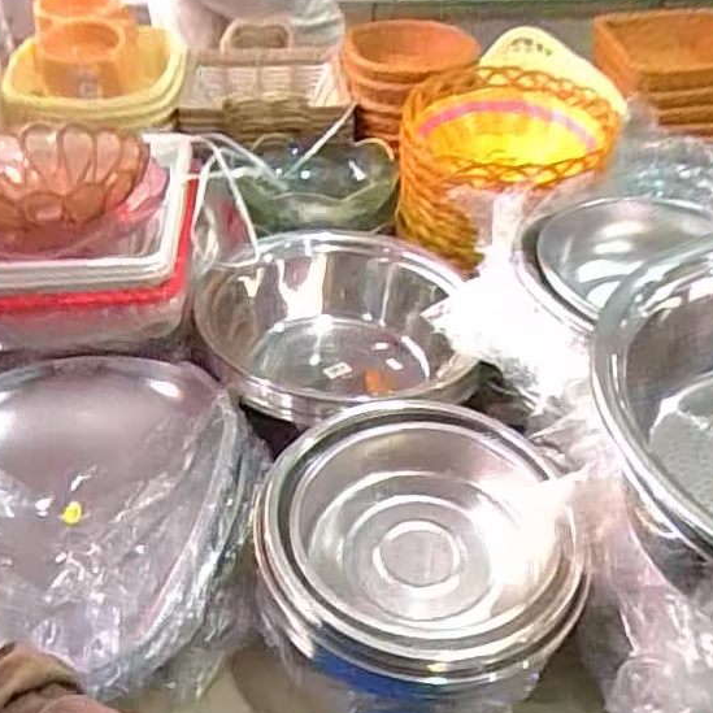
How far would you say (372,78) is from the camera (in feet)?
3.99

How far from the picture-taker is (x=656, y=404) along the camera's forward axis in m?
0.59

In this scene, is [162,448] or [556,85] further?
[556,85]

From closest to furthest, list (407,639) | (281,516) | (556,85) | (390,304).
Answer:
1. (407,639)
2. (281,516)
3. (390,304)
4. (556,85)

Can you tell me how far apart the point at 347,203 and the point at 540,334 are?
0.39 metres

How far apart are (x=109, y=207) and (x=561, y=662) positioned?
62.7 centimetres

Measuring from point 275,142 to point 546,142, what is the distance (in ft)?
1.39

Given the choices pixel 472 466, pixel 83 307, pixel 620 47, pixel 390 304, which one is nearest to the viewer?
pixel 472 466

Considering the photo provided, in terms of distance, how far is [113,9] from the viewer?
131.8cm

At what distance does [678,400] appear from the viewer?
1.952 feet

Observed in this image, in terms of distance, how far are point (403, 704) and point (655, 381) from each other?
0.33 m

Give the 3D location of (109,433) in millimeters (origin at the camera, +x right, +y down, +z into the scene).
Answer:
(-254, 79, 746)

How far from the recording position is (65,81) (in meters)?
1.17

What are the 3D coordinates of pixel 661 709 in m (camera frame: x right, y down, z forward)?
(0.220, 0.255, 0.525)

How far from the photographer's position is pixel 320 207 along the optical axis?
1.07 meters

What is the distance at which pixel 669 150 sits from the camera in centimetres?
121.8

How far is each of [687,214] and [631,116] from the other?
0.33 m

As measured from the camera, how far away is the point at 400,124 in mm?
1096

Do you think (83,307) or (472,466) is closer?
(472,466)

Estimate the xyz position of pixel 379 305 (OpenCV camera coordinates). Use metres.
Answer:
(0.029, -0.063, 0.940)

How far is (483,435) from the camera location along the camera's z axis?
2.235 feet

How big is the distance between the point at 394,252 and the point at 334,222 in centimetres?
14.3

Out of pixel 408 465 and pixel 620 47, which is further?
pixel 620 47
